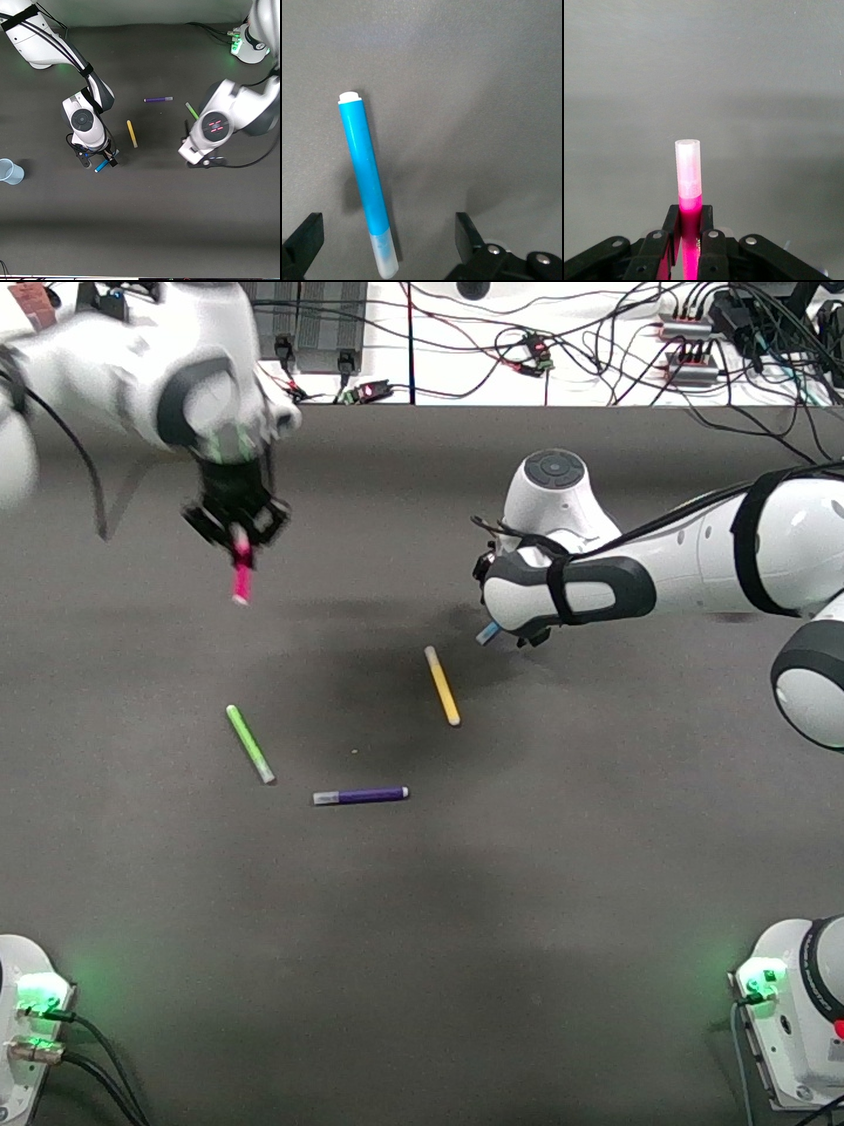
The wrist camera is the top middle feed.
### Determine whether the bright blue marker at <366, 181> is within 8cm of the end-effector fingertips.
yes

